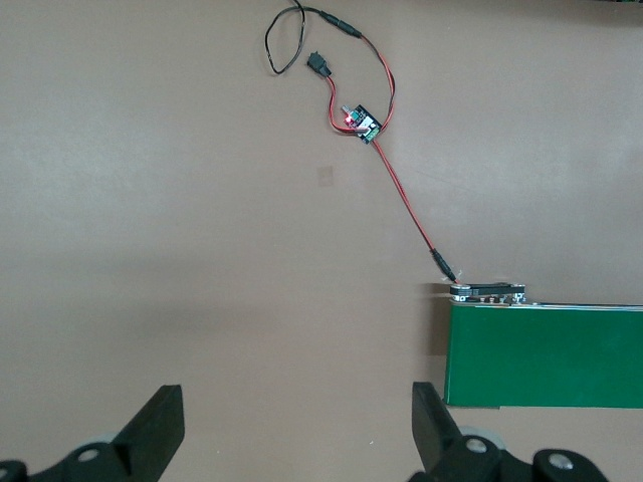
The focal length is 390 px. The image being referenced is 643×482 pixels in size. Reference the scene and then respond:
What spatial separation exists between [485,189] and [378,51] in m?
0.264

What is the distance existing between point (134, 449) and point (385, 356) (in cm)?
54.5

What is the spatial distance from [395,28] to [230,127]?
283 millimetres

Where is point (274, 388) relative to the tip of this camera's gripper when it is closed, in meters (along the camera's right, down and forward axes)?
(-0.070, 0.166, 0.457)

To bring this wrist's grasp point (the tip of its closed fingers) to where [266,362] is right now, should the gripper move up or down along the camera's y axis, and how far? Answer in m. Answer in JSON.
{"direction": "down", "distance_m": 0.123}

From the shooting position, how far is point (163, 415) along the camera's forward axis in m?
0.131

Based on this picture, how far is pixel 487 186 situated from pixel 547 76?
0.186 m

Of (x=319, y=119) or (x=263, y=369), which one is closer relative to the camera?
(x=319, y=119)

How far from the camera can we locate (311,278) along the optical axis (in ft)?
1.988

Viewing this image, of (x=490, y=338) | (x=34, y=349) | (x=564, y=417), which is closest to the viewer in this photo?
(x=490, y=338)

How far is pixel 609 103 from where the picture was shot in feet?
1.944

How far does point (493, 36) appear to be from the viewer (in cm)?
57.6

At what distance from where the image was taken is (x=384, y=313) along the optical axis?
2.020 feet

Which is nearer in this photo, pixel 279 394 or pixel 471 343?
pixel 471 343

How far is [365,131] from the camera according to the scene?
57.6cm

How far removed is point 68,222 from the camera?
0.582 metres

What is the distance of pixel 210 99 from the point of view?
0.571m

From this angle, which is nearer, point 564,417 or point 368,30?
point 368,30

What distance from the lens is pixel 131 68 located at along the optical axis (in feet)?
1.845

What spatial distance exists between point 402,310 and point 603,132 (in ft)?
1.366

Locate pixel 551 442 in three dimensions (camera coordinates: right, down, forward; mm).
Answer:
(380, 331, 648)

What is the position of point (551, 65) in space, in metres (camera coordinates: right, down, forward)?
(0.342, -0.272, 0.583)

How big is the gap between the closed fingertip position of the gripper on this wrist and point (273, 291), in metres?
0.447

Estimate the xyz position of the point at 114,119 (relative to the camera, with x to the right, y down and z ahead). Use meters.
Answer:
(-0.311, -0.185, 0.569)

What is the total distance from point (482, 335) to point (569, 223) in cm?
23.6

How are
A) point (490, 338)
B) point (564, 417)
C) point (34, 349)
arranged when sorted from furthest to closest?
point (564, 417), point (34, 349), point (490, 338)

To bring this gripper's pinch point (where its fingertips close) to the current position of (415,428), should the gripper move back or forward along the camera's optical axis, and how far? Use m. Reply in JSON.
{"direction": "back", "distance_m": 0.019}
